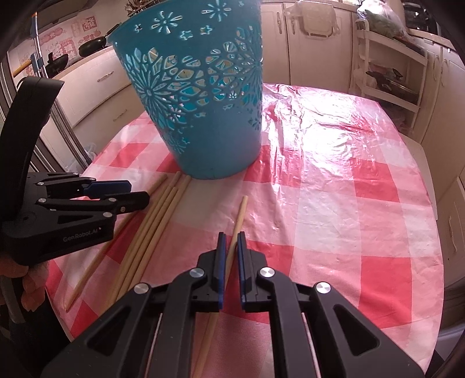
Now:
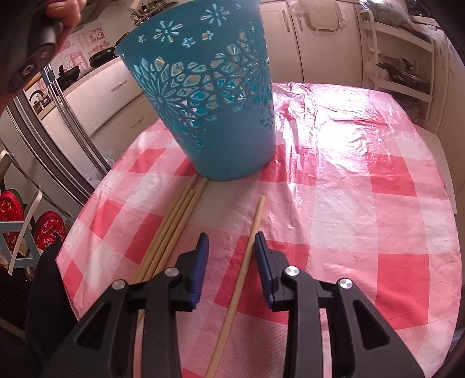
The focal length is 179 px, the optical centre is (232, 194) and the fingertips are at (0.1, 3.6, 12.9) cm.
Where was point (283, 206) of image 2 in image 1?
[267, 206]
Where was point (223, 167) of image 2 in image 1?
[208, 165]
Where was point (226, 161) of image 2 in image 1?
[211, 159]
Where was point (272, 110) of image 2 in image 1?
[260, 110]
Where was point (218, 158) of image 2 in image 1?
[204, 156]
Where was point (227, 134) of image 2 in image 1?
[215, 132]
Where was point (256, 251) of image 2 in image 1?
[237, 251]
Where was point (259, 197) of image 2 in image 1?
[242, 197]
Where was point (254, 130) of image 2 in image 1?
[241, 129]
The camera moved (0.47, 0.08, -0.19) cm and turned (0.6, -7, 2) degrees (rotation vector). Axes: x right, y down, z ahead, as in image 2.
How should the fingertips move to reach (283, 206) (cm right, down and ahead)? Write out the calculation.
Same point in image 1: (267, 206)
Lens distortion: small
With the camera's turn undone = (267, 206) rotated by (-0.6, 7, -2) degrees = (291, 207)
Shift in x = 291 - 283 = 8 px, too small to triangulate
Depth by eye ≈ 14.2 cm
Right of the camera ≈ 4.2 cm
Down from the camera ≈ 0.9 cm
Offset = (right, down, depth) - fingertips = (4.2, 0.9, 14.2) - (0.1, 3.6, 12.9) = (4.1, -2.7, 1.3) cm
Between the fingers? no
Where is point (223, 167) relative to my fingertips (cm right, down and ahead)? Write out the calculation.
Same point in image 1: (208, 165)
Lens distortion: small
With the camera's turn undone = (208, 165) rotated by (-0.6, 7, -2) degrees = (229, 168)
Shift in x = 229 - 223 = 6 px, too small to triangulate
Depth by eye ≈ 16.5 cm
Right of the camera = (x - centre x) * depth / focal length = (223 - 232) * 16.5 / 179 = -0.8 cm
Down from the camera = (y - centre y) * depth / focal length = (167 - 194) * 16.5 / 179 = -2.5 cm
Offset = (right, down, depth) - fingertips = (-0.8, -2.5, 16.5) - (0.1, 3.6, 12.9) = (-0.9, -6.1, 3.6) cm
Between the fingers? no
